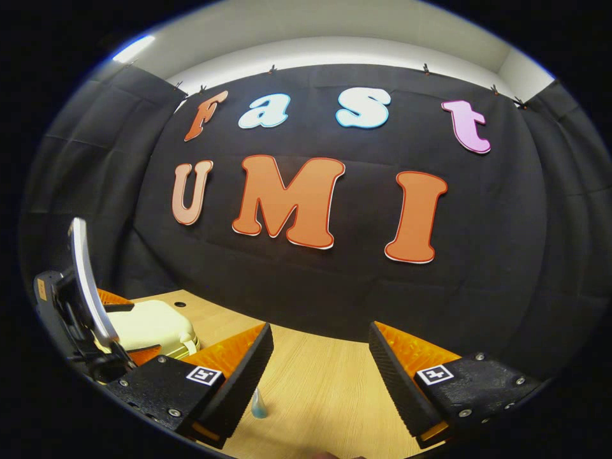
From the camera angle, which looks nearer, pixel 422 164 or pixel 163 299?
pixel 422 164

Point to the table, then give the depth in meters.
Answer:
(323, 389), 0.356 meters

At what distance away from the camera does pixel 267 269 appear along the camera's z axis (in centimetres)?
65.1

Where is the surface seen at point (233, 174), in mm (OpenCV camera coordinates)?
(-265, -223, 685)

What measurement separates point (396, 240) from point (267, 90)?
2.867 feet

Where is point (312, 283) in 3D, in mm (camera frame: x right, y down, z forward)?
(19, 187, 608)

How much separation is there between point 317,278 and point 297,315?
0.18 metres

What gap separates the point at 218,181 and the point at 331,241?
49.1 centimetres

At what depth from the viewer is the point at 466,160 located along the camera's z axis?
0.45 m

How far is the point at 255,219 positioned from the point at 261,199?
7.5 cm

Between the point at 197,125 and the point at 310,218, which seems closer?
the point at 310,218

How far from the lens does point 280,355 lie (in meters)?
0.50

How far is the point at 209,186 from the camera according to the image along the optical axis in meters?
0.72

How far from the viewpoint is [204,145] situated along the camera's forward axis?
2.500 feet

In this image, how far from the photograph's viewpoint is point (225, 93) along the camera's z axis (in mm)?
777

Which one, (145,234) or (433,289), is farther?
(145,234)

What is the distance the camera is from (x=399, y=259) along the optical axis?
1.708 ft

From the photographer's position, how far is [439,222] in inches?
18.97
